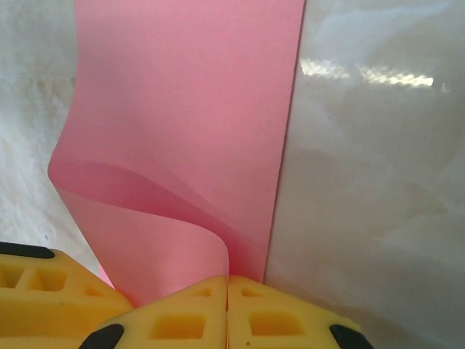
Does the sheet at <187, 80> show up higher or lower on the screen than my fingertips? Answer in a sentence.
The sheet at <187, 80> is higher in the image.
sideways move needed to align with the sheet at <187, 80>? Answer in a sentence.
The left-right offset of the sheet at <187, 80> with respect to the end effector is 0.012 meters left.
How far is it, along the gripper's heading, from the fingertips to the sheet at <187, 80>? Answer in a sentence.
The remaining forward travel before the fingers are even with the sheet at <187, 80> is 0.021 meters.
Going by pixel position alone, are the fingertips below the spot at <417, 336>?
No.
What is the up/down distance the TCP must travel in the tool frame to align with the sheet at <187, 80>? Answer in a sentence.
To bring the jaws onto the sheet at <187, 80> vertically in the wrist view, the gripper should travel 0.057 meters up.
